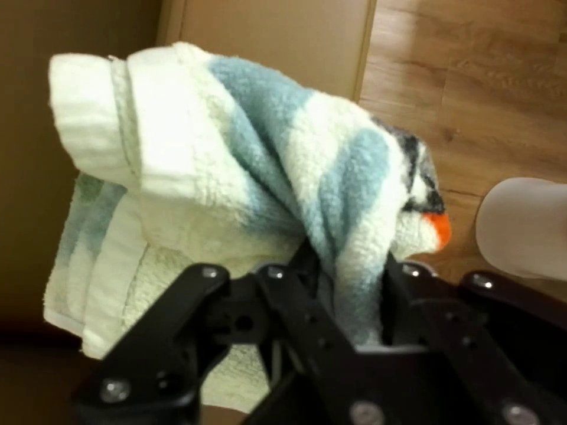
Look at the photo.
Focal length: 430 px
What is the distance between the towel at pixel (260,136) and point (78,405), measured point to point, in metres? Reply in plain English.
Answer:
Straight-line distance, the towel at pixel (260,136) to point (78,405): 0.102 m.
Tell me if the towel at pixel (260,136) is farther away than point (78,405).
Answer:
yes
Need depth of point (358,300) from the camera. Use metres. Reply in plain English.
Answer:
Point (358,300) appears at a camera distance of 0.137 m.
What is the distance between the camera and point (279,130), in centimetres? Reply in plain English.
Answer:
The range from the camera to point (279,130) is 14.8 cm.
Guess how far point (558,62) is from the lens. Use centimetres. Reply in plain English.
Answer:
Point (558,62) sits 107.8 cm from the camera.
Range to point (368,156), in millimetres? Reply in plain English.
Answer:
Point (368,156) appears at a camera distance of 143 mm.
